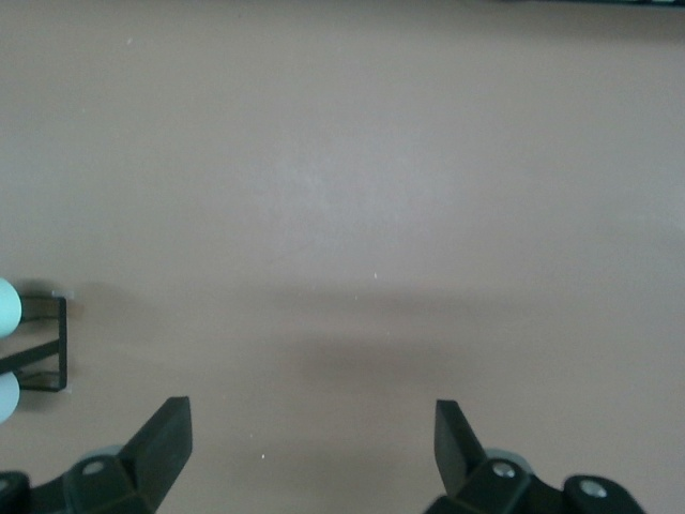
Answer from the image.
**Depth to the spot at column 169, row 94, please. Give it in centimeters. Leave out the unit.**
54.9

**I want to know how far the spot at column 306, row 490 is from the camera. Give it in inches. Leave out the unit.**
22.9

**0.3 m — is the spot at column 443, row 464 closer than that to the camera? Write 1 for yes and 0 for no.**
1

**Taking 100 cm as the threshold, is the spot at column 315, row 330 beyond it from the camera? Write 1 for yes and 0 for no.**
0

